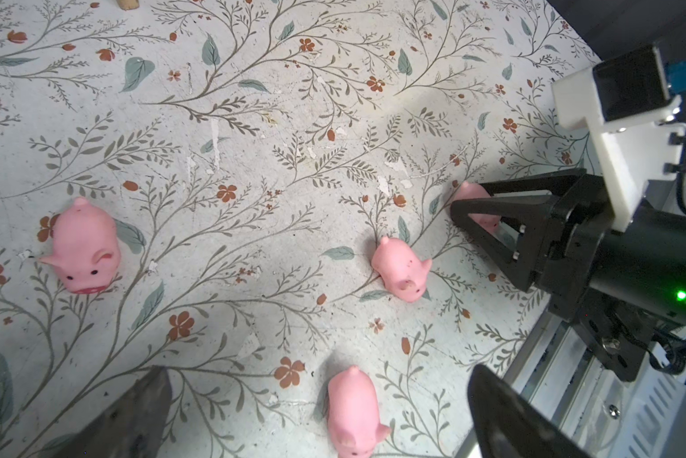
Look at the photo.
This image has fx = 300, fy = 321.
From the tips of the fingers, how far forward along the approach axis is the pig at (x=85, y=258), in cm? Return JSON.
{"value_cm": 7.4}
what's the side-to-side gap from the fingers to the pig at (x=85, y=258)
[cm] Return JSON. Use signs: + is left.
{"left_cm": 12.5}
